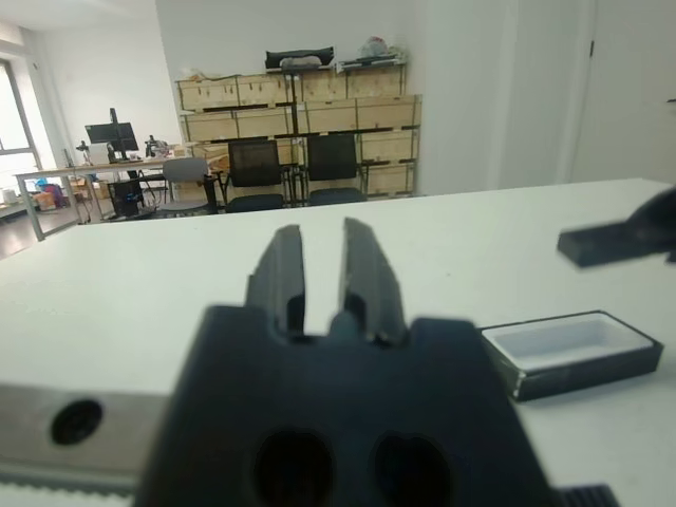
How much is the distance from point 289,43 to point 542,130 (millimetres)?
2262mm.
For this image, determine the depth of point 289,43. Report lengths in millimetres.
2803mm.
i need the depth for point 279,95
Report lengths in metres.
2.695m.
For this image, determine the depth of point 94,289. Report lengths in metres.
0.395m.
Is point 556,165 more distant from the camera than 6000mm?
No.
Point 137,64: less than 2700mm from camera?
No.
